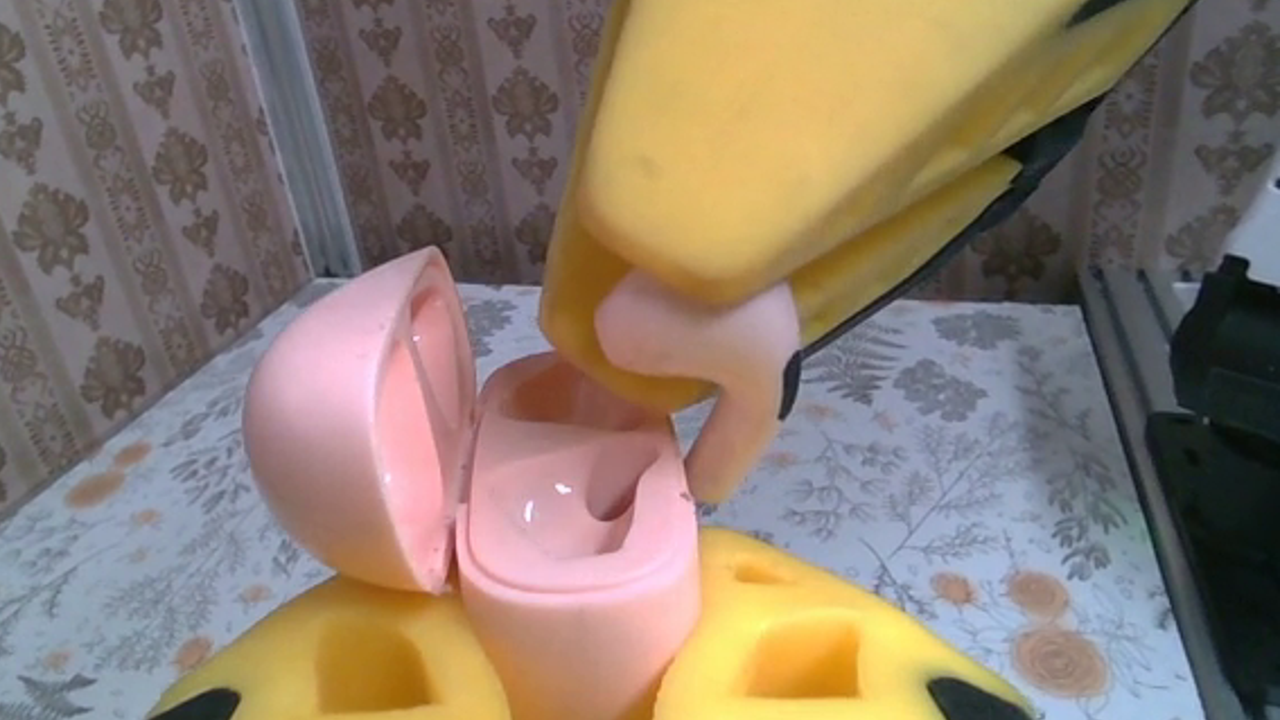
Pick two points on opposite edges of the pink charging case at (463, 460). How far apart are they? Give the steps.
True size: about 4.2 cm
Edges: (311, 307), (667, 666)
Size in the image = sqrt((667 - 311)^2 + (666 - 307)^2) = 506 px
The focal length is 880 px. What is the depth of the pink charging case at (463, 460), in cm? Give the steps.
Distance from the camera = focal length * true size / size in the image = 880 * 4.2 / 506 = 7.3 cm
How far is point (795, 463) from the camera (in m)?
0.55
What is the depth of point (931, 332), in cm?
66.2
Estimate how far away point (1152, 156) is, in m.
0.66
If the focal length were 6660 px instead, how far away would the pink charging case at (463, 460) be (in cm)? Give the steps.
Distance from the camera = focal length * true size / size in the image = 6660 * 4.2 / 506 = 55.3 cm
